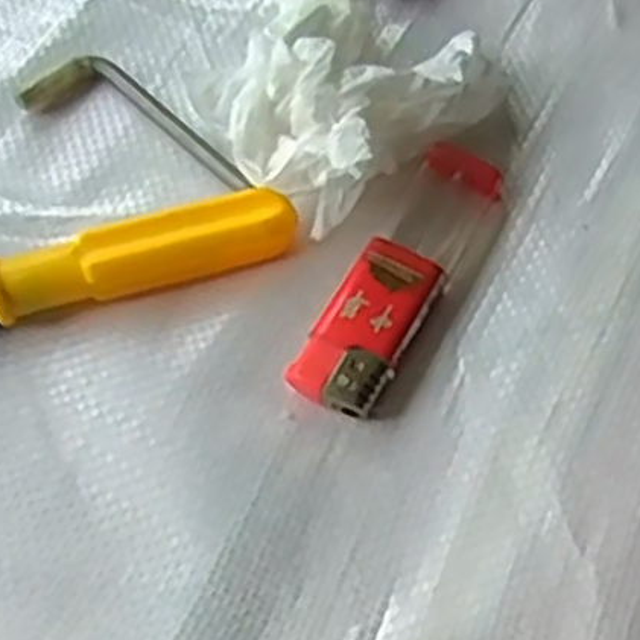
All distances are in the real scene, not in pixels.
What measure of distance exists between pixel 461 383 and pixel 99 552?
99 mm

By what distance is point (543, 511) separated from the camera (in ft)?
0.827

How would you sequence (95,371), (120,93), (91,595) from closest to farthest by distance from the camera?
(91,595)
(95,371)
(120,93)

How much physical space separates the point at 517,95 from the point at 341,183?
79mm

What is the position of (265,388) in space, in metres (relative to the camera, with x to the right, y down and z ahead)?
(-0.014, 0.018, 0.276)

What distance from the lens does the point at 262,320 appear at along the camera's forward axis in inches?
11.16

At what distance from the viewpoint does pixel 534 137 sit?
1.002ft

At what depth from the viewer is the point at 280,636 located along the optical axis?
24.7 cm

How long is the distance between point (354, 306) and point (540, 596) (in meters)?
0.085

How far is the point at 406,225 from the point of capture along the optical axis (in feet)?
0.957

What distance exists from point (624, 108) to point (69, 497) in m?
0.188

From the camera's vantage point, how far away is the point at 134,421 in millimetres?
273

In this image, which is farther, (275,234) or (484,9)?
(484,9)

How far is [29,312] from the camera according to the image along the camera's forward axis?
0.926 ft

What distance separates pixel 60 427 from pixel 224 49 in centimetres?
12.7

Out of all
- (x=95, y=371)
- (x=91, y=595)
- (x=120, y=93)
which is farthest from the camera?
(x=120, y=93)

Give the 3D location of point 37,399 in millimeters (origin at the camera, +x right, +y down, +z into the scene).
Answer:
(-73, 20, 279)

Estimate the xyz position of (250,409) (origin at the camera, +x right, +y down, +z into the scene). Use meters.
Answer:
(-0.018, 0.023, 0.273)

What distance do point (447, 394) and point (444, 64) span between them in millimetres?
90

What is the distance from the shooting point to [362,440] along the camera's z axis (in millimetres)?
268

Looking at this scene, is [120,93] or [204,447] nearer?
[204,447]

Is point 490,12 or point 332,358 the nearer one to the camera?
point 332,358

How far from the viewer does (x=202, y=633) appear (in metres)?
0.249
